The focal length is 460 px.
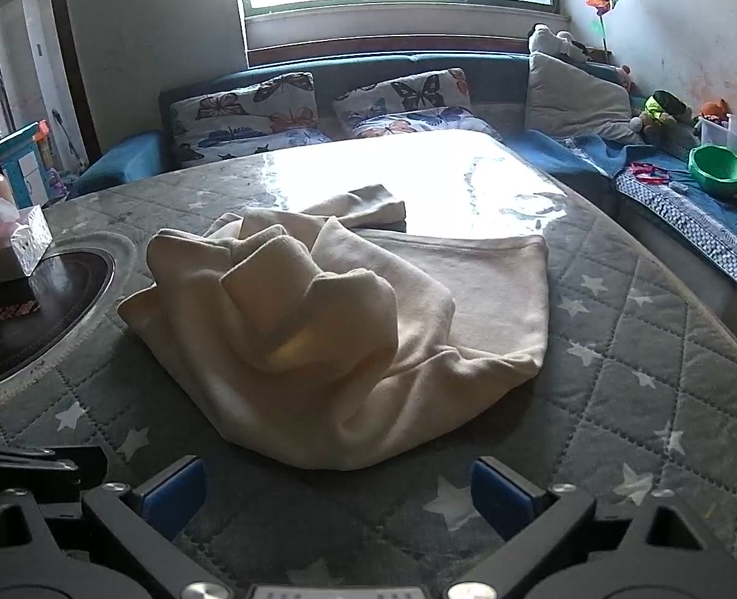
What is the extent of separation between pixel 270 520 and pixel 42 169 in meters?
3.733

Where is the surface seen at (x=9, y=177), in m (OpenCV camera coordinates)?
(-2.350, -0.911, 2.273)

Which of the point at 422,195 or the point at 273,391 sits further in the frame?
the point at 422,195

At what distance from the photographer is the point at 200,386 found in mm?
219

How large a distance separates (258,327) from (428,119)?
5.757 feet

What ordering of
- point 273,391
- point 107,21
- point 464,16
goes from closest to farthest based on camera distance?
1. point 273,391
2. point 107,21
3. point 464,16

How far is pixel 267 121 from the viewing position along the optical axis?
1708 mm

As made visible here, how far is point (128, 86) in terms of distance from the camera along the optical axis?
5.595 ft

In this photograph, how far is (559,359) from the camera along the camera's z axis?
0.805ft

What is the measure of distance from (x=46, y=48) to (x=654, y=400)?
4.793 m

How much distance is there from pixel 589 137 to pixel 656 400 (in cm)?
188.2

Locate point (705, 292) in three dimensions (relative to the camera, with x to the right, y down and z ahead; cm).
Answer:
(104.9, -5.8, 113.6)

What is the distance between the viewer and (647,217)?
135.4 cm

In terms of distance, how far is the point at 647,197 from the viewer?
4.389 feet

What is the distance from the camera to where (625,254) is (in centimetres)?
34.5

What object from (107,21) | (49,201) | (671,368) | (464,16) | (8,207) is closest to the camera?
(671,368)

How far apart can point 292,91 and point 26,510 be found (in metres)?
1.897

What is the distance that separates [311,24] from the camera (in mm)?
2195

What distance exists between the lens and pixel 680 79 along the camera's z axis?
1707mm

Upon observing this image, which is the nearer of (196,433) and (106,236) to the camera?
(196,433)

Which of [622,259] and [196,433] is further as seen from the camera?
[622,259]

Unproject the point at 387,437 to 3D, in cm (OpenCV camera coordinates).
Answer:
(0.9, 6.1, 19.5)

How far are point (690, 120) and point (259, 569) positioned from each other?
2.254 m
